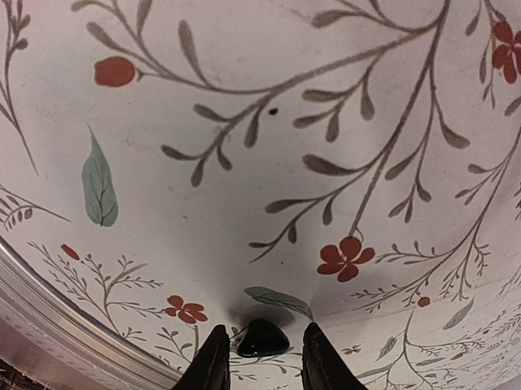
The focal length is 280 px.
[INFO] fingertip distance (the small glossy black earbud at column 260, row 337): 5 millimetres
